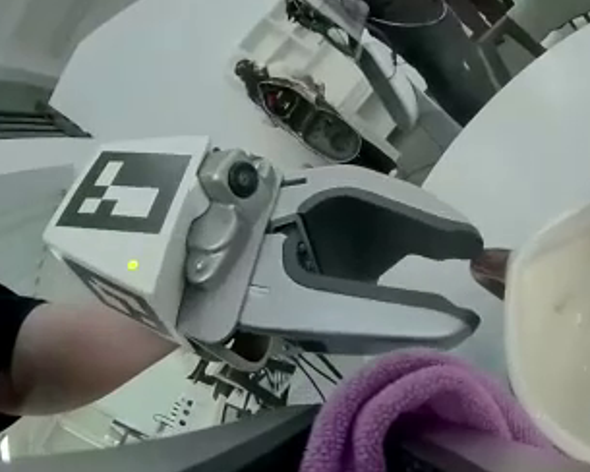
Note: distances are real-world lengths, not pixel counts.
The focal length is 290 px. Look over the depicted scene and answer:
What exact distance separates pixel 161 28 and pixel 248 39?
1038 millimetres

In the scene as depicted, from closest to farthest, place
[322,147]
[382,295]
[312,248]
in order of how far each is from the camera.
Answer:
[382,295] < [312,248] < [322,147]

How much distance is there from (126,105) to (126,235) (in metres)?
3.782

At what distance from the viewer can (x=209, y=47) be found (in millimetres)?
2900

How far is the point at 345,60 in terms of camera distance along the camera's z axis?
9.307 ft

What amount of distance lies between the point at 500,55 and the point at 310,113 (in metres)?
1.691

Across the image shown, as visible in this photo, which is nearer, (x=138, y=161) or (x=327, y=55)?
(x=138, y=161)

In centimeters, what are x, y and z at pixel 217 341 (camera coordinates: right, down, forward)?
(-3.5, 4.5, 12.3)

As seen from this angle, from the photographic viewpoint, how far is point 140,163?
138mm

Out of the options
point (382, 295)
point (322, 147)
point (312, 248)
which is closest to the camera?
point (382, 295)

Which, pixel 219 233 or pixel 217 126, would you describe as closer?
pixel 219 233

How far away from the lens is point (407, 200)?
0.430ft

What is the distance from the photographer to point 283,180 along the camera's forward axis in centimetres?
15.7

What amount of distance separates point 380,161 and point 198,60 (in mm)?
2220

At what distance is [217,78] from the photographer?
2975mm

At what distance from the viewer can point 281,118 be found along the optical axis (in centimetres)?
222.5

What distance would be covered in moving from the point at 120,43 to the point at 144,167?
4028 millimetres

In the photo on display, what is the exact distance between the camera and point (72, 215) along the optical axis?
0.417ft

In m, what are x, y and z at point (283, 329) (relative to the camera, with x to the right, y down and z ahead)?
(-0.005, 0.039, 0.119)

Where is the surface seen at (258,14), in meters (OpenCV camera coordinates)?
(-0.457, -2.360, 2.799)

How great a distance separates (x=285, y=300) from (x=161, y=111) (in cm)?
358.7

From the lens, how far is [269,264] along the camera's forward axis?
5.17 inches
